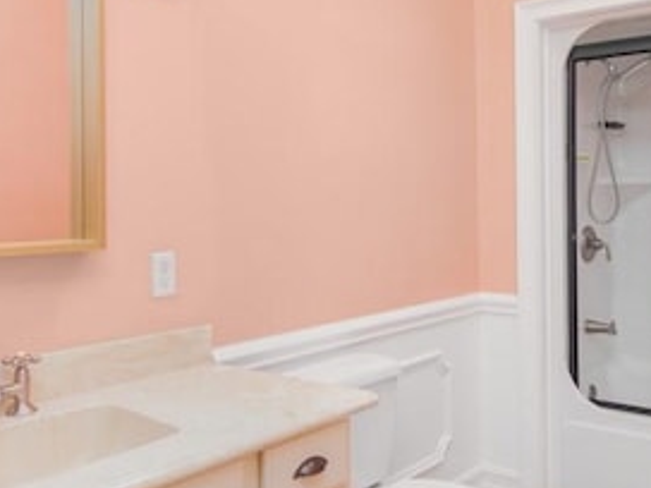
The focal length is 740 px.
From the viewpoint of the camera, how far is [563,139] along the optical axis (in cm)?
296

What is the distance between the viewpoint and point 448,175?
2882mm

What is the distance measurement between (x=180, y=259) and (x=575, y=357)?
189cm

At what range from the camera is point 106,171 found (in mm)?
1701

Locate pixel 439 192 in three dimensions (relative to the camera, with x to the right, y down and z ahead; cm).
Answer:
(44, -20, 283)

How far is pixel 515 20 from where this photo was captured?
2.89m

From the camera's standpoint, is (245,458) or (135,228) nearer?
(245,458)

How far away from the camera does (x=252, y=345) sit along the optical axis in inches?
81.3

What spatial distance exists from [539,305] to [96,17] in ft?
6.62

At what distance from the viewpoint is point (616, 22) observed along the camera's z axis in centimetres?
292

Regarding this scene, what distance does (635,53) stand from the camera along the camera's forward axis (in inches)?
118

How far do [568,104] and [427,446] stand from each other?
4.81ft

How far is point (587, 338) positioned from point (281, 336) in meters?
1.67

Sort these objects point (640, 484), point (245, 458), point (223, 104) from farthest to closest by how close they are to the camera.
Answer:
point (640, 484), point (223, 104), point (245, 458)

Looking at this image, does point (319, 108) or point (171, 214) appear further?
point (319, 108)

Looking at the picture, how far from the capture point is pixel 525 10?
113 inches

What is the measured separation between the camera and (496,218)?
301cm

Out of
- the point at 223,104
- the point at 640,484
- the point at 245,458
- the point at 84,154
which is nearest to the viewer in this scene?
the point at 245,458

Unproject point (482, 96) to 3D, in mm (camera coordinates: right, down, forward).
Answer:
(649, -611, 3017)

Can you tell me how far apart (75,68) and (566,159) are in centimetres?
204

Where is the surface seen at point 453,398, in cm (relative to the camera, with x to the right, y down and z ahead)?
(50, 60, 293)

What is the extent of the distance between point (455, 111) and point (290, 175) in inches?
39.9

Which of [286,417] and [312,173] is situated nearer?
[286,417]
